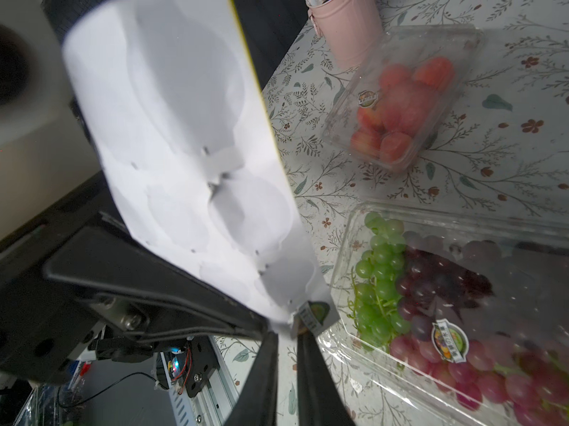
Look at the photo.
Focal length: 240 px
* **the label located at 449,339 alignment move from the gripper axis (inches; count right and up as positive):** [4, -2]
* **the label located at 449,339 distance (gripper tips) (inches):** 5
